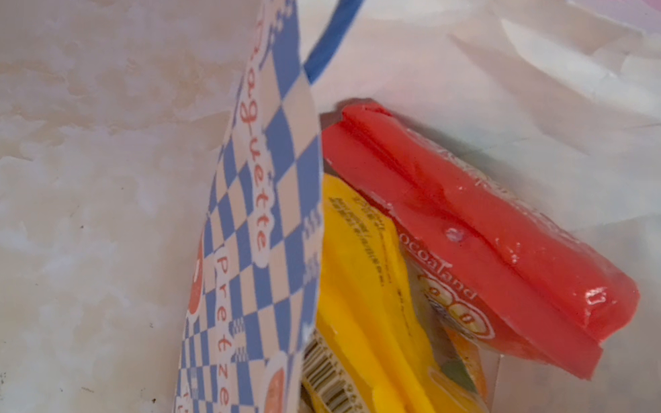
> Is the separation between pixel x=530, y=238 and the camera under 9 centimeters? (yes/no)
No.
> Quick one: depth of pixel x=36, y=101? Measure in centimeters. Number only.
30.7
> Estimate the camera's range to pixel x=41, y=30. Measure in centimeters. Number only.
32.1
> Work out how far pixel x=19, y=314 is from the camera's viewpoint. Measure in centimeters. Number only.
26.9
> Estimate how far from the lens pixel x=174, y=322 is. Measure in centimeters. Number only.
30.8
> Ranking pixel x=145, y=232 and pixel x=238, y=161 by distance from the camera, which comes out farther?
pixel x=145, y=232
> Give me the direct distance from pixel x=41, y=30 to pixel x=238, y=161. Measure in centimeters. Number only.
30.0
